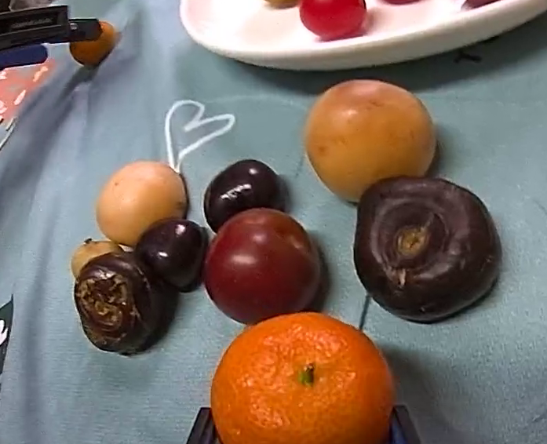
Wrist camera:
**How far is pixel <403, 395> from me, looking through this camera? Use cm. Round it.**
14 cm

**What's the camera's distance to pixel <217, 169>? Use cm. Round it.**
22 cm

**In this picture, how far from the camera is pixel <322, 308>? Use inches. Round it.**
6 in

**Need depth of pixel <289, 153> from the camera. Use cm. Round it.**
21 cm

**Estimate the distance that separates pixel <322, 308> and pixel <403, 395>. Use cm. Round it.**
4 cm

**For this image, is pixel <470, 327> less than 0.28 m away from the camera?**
yes

